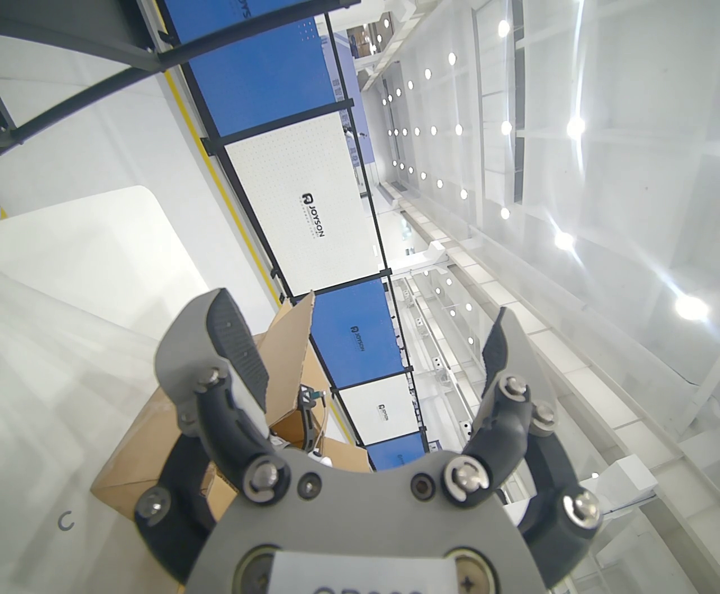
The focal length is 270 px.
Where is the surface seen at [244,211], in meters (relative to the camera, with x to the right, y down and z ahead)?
(-1.069, -0.749, 2.306)

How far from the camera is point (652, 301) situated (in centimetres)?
604.8

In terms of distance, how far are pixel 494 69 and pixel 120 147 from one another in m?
10.675

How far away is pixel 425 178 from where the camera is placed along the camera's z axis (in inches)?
496.22

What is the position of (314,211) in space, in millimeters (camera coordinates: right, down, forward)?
(-469, -757, 2373)

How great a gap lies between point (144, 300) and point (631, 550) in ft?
35.391

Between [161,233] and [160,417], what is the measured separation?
13.25 inches

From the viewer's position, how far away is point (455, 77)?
9.448 m

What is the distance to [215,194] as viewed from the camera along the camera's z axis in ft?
6.614

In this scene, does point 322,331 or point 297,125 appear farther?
point 322,331

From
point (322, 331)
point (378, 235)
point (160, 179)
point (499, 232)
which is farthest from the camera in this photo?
point (499, 232)

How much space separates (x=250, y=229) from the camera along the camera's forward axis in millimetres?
2408

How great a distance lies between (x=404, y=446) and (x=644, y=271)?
700.9cm

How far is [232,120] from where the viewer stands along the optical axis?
6.378 ft

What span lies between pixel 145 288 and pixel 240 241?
199.3 centimetres

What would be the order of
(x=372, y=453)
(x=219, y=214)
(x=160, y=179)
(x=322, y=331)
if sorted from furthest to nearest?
(x=372, y=453) > (x=322, y=331) > (x=219, y=214) > (x=160, y=179)

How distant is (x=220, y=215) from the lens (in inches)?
79.55

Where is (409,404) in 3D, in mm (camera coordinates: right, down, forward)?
(611, 1559, 3893)

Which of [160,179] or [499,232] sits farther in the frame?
[499,232]

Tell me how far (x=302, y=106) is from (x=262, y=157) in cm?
49.0

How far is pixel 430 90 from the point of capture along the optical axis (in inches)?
427.98

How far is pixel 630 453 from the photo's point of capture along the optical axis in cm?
588.3

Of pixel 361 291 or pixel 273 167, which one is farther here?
pixel 361 291
